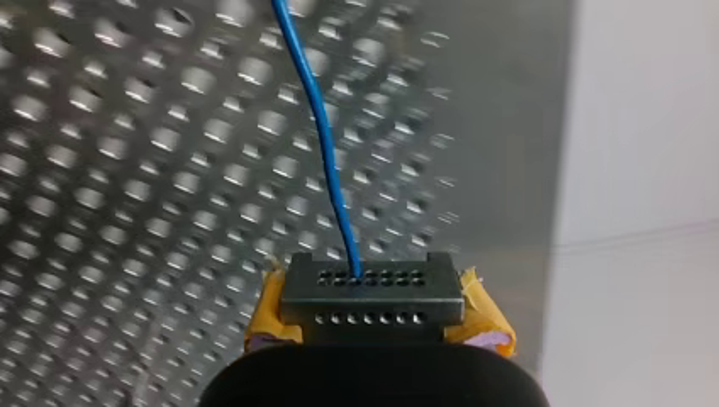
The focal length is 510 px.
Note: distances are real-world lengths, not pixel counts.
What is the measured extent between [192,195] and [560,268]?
0.589 ft

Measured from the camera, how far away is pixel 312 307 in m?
0.113

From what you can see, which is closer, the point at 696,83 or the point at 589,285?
the point at 696,83

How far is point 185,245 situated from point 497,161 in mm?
139

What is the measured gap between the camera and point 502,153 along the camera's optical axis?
20.7 centimetres

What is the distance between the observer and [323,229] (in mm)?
225

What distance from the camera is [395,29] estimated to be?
17.2cm

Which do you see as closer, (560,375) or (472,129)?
(472,129)

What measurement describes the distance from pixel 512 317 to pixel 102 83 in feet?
0.726

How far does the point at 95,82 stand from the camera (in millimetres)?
175

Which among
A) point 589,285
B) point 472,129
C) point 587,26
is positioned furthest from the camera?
point 589,285

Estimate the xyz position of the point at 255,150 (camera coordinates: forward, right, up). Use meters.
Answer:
(0.197, -0.041, 0.026)

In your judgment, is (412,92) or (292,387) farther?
(412,92)

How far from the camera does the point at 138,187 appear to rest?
8.02 inches

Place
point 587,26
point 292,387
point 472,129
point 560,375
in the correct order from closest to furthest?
1. point 292,387
2. point 587,26
3. point 472,129
4. point 560,375

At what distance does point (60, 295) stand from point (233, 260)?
0.275ft

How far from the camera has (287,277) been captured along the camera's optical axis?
0.120 m

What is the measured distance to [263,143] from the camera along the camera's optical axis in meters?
0.195

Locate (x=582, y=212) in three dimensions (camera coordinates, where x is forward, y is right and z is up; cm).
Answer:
(23.5, 10.1, 0.2)

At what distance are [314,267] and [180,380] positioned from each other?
205mm

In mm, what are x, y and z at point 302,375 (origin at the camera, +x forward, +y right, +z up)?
(77, -9, -24)

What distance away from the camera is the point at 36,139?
0.614 feet
